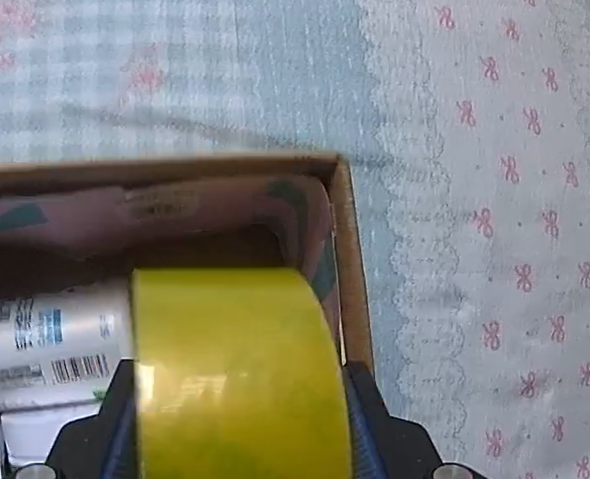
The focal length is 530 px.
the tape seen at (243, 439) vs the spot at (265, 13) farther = the spot at (265, 13)
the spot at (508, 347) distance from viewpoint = 26.9 cm
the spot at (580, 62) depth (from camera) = 30.2 cm
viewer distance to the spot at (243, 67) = 25.6 cm
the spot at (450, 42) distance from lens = 28.1 cm
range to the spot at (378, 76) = 26.9 cm
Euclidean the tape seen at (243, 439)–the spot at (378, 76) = 22.7 cm
